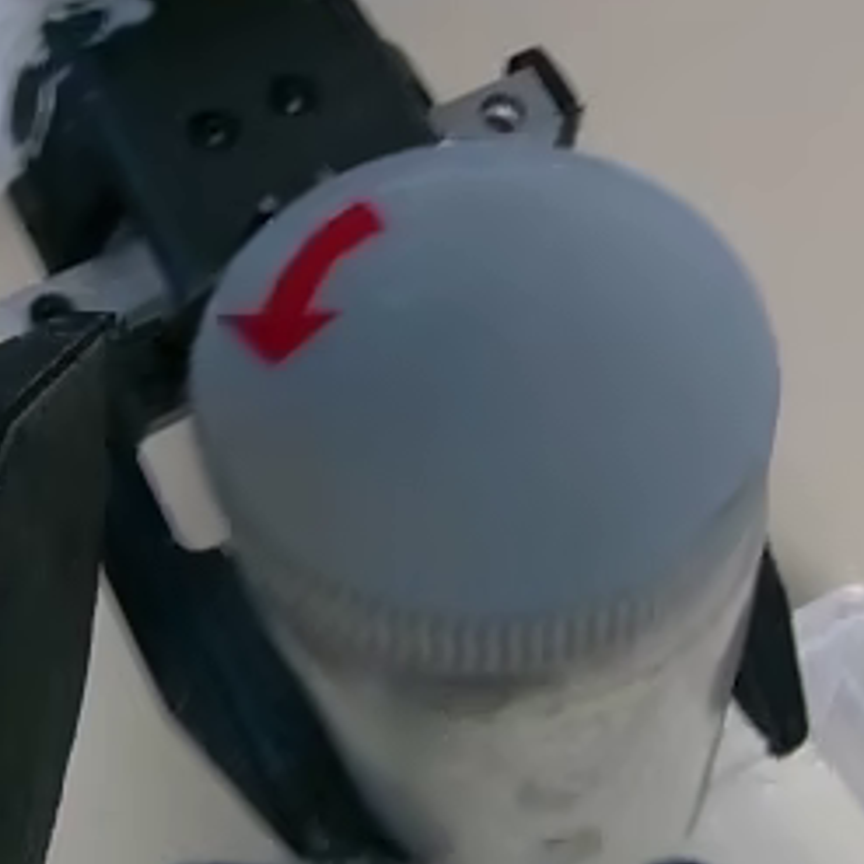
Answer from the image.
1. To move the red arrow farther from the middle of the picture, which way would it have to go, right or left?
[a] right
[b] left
b
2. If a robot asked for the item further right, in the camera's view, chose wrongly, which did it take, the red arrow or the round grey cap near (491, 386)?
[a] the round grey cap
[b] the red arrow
b
